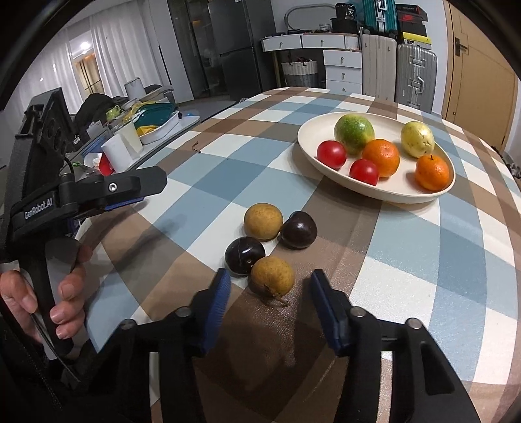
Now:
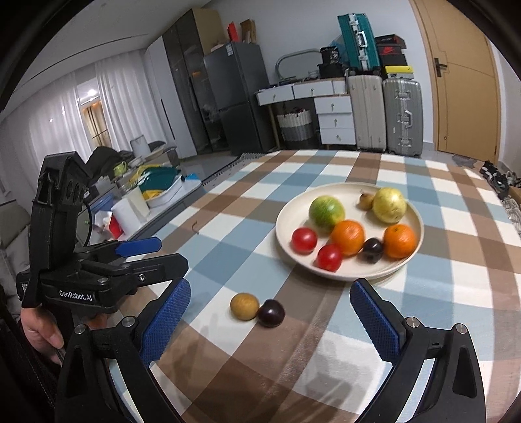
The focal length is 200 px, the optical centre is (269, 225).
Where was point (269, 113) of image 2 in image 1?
[273, 60]
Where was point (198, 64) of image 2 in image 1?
[200, 11]
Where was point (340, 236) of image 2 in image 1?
[375, 152]
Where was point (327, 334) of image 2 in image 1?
[369, 261]
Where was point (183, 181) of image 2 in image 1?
[180, 117]
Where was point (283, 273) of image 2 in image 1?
[306, 189]
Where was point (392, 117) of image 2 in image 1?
[403, 80]
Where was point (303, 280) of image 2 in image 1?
[332, 198]
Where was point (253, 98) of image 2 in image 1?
[258, 44]
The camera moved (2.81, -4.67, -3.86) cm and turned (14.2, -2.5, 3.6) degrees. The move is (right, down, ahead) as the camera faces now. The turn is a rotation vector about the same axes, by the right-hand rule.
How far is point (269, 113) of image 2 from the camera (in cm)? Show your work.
Same point in image 1: (273, 60)
Lens distortion: too large to triangulate
Estimated depth ≈ 207.9 cm
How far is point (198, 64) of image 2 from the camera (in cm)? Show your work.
Same point in image 1: (200, 11)
Lens distortion: too large to triangulate
Estimated depth ≈ 189.8 cm
